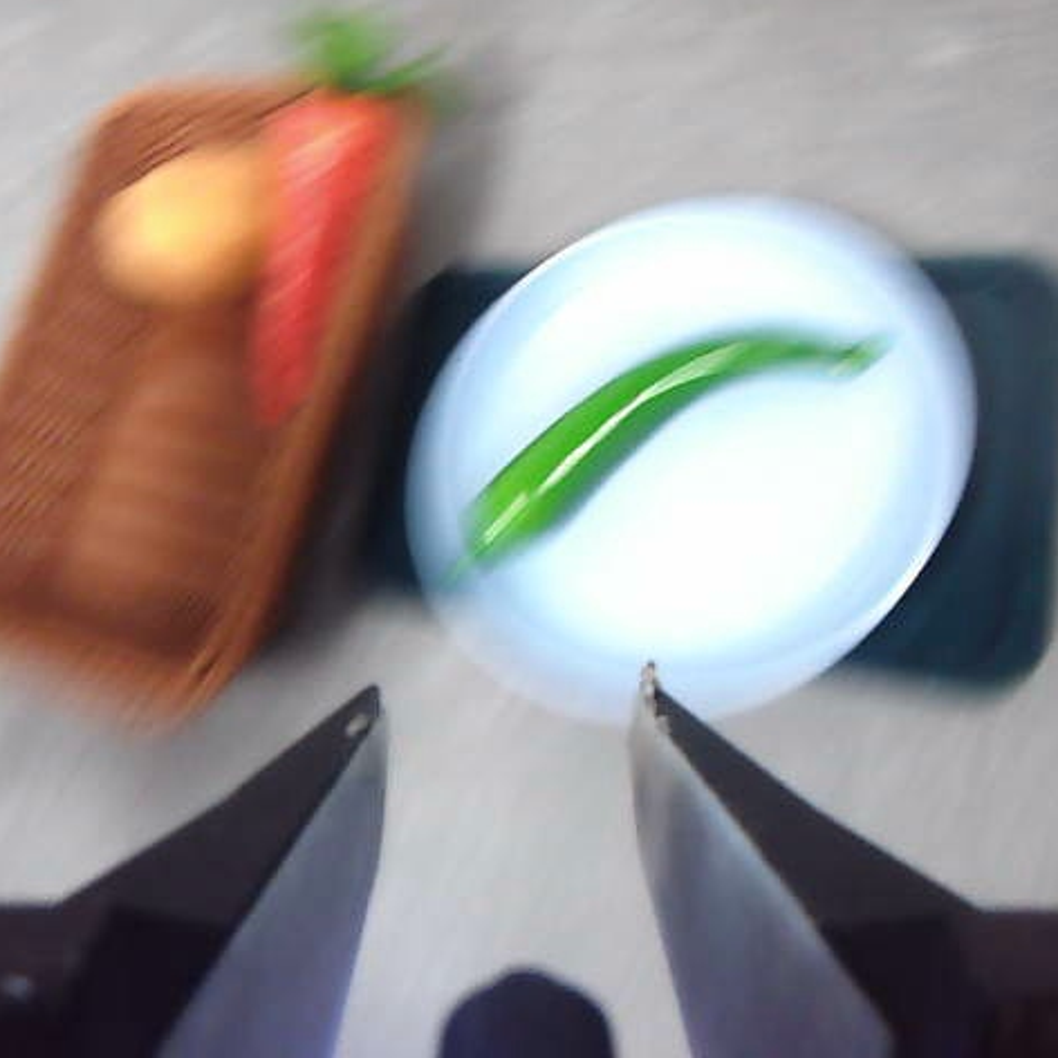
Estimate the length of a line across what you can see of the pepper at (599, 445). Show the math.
Physical size ≈ 14.7 cm
Edge pixels: (465, 515), (813, 334)
Size in the image = √((813 − 465)² + (515 − 334)²) = 392 px
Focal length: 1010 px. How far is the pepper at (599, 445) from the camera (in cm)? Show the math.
Depth = focal length × physical size ÷ size in the image = 1010 × 14.7 ÷ 392 = 37.9 cm
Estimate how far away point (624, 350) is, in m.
0.40
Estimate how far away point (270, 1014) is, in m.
0.08
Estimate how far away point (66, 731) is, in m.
0.48
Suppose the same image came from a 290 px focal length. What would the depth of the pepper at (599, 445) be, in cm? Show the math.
Depth = focal length × physical size ÷ size in the image = 290 × 14.7 ÷ 392 = 10.9 cm
